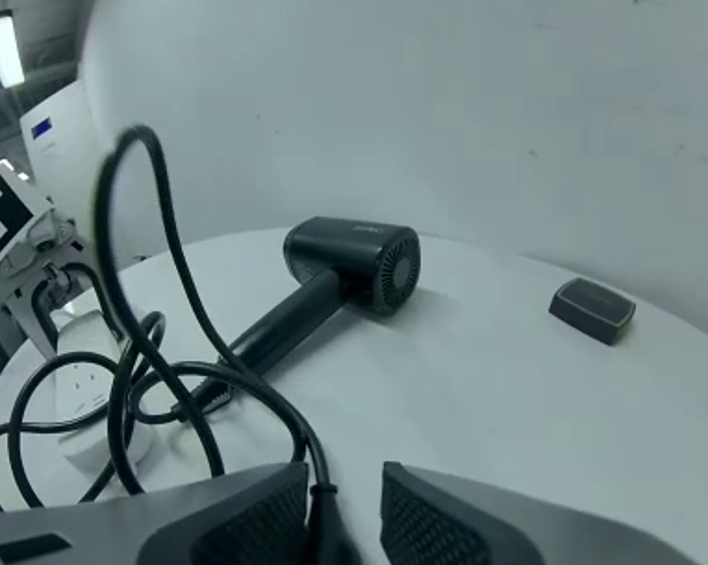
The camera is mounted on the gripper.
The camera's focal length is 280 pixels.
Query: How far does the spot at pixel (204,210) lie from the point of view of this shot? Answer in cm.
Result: 89.2 cm
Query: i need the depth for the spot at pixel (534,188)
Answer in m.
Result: 0.292 m
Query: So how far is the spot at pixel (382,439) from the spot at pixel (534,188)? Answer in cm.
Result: 31.8 cm
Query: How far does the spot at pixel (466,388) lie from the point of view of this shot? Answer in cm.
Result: 15.3 cm
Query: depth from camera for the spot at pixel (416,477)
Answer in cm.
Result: 8.3 cm
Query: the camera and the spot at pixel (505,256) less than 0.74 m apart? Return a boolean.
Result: True
